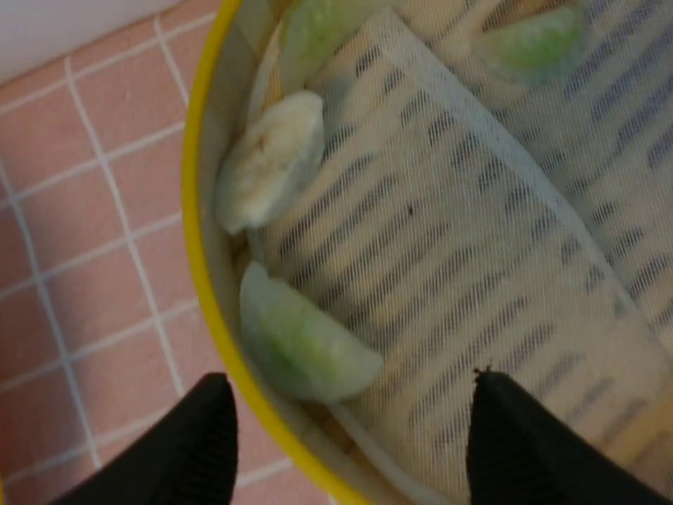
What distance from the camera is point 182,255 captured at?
0.962ft

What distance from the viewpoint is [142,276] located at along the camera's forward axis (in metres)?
0.29

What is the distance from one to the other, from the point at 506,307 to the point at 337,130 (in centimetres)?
10.1

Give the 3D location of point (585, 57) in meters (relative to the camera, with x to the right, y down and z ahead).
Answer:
(0.100, -0.079, 0.257)

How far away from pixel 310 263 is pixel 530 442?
178mm

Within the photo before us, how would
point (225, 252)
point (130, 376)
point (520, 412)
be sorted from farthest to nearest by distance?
point (130, 376) → point (225, 252) → point (520, 412)

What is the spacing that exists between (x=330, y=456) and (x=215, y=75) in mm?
146

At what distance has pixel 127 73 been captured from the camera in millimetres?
304

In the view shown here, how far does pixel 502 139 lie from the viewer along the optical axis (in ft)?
0.85

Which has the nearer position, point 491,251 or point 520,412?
point 520,412

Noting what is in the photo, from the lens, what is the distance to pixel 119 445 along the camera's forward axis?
0.29 m

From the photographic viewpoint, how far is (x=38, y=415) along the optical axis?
0.29 metres

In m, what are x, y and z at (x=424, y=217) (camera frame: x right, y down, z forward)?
(0.036, -0.015, 0.259)

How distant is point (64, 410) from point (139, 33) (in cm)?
18.0

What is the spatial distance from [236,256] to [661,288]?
0.557 feet

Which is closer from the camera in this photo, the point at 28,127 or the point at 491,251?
the point at 491,251

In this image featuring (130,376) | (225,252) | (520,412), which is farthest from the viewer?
(130,376)

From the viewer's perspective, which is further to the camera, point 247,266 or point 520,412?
point 247,266

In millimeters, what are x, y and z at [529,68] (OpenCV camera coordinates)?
(77, -74, 254)

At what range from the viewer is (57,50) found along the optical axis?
302mm

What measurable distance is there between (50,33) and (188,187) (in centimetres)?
12.2

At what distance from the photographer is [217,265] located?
0.772ft

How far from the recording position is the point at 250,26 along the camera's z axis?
241 millimetres
